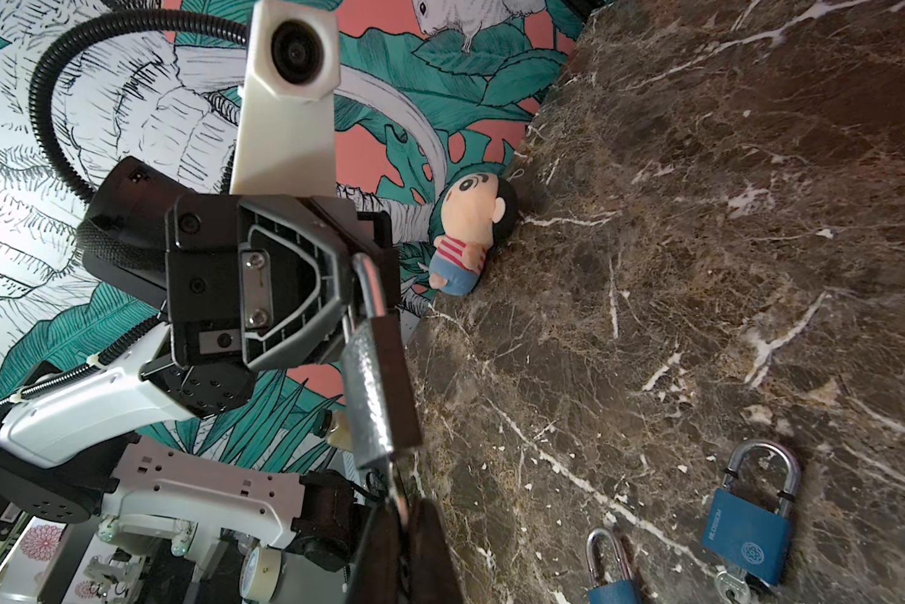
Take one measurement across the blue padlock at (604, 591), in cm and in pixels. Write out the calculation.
Physical size ≈ 3.5 cm
Endpoints: (588, 597), (635, 583)
Size in the image = √((635 - 588)² + (597 - 583)²) = 49 px
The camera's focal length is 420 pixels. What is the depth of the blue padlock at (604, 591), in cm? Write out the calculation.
Depth = focal length · physical size / size in the image = 420 · 3.5 / 49 = 30.0 cm
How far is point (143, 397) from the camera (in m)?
0.301
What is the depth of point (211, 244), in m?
0.166
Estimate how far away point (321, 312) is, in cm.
12.1
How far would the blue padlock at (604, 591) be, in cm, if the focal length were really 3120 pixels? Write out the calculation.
Depth = focal length · physical size / size in the image = 3120 · 3.5 / 49 = 222.9 cm
